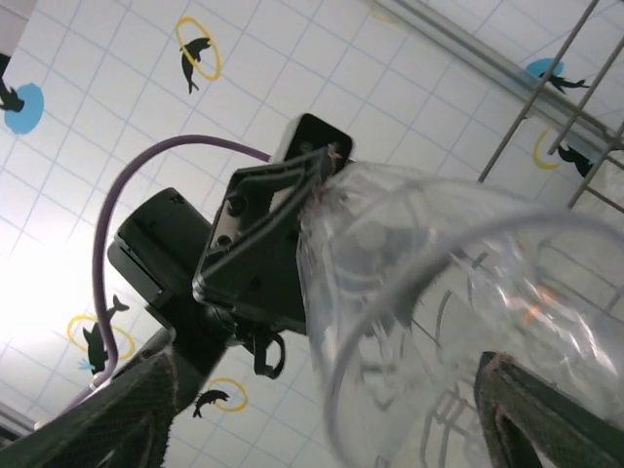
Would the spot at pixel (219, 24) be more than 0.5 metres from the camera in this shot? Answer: Yes
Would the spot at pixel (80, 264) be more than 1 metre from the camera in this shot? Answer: No
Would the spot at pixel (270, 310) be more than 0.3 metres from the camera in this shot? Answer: No
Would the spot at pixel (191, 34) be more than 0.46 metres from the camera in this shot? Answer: Yes
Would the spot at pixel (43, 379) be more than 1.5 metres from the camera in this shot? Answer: No
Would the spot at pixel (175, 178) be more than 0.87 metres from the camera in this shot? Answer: No
